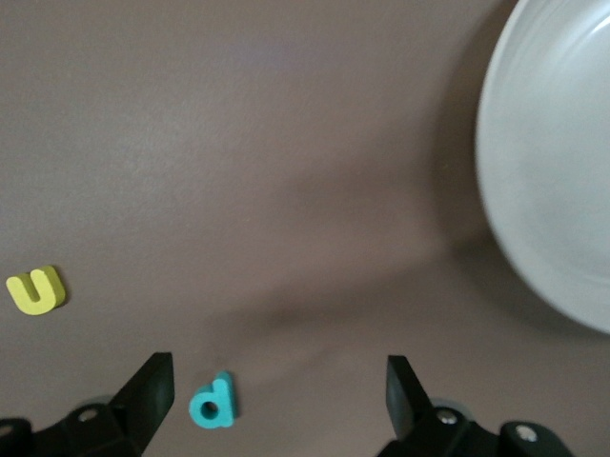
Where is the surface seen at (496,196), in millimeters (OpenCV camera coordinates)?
(88, -16, 171)

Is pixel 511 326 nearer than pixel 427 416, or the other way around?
pixel 427 416

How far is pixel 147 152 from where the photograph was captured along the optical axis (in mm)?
189

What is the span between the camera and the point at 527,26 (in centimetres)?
15.7

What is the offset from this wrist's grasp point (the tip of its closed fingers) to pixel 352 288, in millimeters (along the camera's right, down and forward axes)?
(35, -28, 36)

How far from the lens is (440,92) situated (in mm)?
178

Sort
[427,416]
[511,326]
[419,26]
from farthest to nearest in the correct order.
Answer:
[511,326] > [419,26] > [427,416]

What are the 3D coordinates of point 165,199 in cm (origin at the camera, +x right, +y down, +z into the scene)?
(-7.5, -1.6, 19.3)

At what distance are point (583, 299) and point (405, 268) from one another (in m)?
0.090

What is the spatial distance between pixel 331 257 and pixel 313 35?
4.33 inches

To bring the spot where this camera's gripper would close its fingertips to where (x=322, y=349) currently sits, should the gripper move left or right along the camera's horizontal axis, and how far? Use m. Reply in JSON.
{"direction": "right", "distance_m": 0.019}

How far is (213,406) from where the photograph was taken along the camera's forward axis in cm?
21.7

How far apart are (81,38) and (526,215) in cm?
23.5

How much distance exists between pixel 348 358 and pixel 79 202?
169 mm

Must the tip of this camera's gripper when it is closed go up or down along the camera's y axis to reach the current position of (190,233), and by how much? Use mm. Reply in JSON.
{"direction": "up", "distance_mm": 58}

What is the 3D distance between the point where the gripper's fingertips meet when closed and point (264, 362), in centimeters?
5.1

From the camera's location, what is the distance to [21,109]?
0.612ft

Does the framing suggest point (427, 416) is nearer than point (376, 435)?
Yes

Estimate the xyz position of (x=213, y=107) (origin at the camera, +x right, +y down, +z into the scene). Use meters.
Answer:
(-0.047, -0.061, 0.183)

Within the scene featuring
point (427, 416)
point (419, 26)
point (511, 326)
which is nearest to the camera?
point (427, 416)

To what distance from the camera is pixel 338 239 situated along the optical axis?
19.4cm

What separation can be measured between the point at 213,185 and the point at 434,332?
5.66 inches

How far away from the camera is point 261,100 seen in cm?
18.2

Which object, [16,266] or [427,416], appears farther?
[16,266]

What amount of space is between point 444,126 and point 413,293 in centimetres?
8.8

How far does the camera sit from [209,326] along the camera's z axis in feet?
0.679

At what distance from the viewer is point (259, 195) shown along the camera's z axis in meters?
0.191
